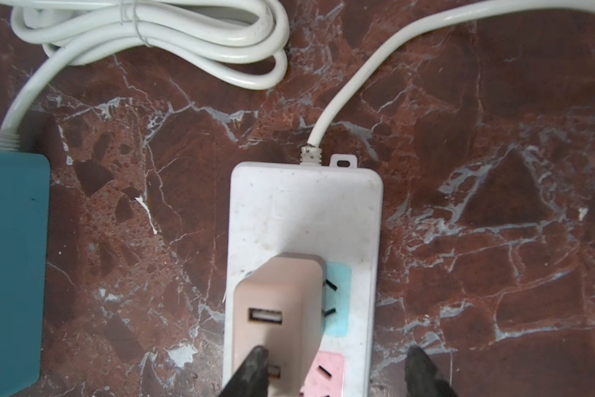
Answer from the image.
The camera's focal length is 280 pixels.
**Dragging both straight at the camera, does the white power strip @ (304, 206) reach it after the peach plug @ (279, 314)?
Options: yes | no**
yes

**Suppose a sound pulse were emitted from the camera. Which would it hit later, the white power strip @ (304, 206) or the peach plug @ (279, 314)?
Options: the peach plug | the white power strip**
the white power strip

